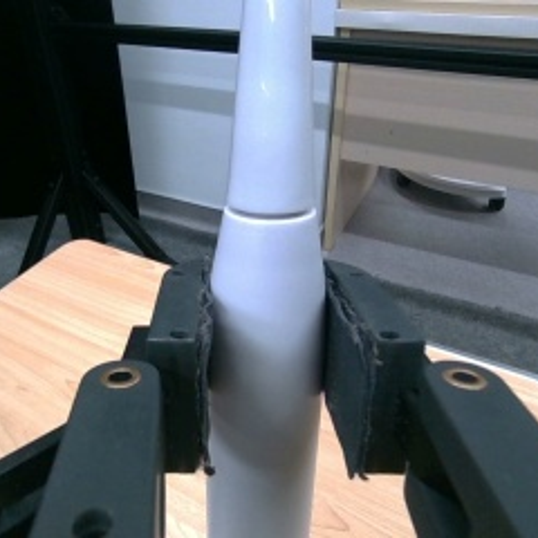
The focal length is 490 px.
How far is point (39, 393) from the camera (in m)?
0.417
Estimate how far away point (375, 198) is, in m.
1.762
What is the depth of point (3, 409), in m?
0.406
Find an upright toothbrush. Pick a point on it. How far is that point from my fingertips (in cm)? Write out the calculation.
Where the fingertips would meet: pixel (259, 297), depth ≈ 11.2 cm
Upright toothbrush: pixel (267, 279), depth ≈ 8.5 cm
Forward = object depth − fingertip depth = 8.5 − 11.2 = -2.7 cm
Right of the fingertips ≈ -0.1 cm
Down from the fingertips ≈ -0.5 cm
Distance = √(forward² + right² + down²) = √((-2.7)² + (-0.1)² + (-0.5)²) = 2.7 cm
